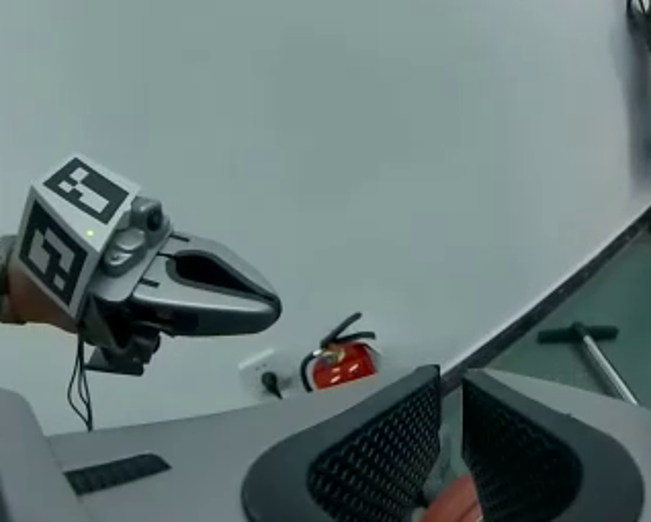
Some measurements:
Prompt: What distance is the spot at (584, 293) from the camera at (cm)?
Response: 89.3

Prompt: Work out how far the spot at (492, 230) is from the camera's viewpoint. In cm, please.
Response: 75.7

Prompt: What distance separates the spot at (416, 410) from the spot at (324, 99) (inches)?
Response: 24.0

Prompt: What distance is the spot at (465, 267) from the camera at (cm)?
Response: 77.8

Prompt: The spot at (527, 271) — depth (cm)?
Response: 83.7

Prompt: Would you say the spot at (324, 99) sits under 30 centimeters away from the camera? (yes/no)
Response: No

